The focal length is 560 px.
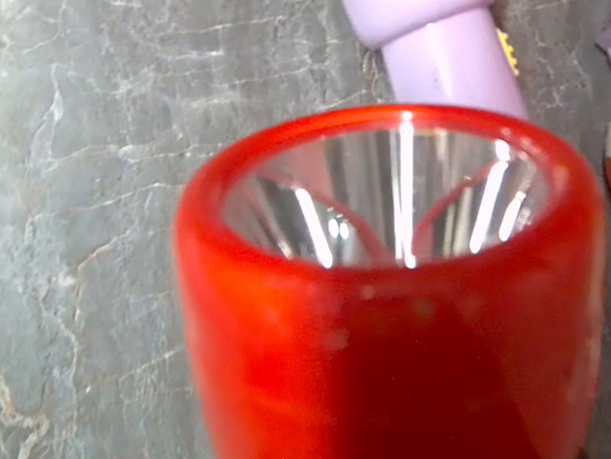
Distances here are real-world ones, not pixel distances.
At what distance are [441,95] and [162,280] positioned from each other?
93mm

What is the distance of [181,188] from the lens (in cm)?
17.4

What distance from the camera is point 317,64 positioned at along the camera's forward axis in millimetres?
177

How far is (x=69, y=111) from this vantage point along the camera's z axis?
17.0 cm

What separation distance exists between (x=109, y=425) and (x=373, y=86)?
0.116 metres

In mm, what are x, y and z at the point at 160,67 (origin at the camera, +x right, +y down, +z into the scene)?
(-42, -46, 172)

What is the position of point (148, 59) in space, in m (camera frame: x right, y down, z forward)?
(-0.046, -0.048, 0.171)

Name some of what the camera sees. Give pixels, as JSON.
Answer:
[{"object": "red flashlight", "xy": [389, 324]}]

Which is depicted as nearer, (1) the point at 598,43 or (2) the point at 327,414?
(2) the point at 327,414

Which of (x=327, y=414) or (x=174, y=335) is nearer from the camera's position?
(x=327, y=414)

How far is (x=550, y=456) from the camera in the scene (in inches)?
2.48

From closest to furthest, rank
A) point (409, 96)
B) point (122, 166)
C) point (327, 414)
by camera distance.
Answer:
point (327, 414)
point (409, 96)
point (122, 166)

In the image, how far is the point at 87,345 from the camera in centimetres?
17.2

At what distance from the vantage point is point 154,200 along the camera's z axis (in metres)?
0.173

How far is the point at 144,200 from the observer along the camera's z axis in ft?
0.567

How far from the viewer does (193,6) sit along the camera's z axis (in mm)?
172

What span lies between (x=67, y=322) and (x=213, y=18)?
0.089 meters
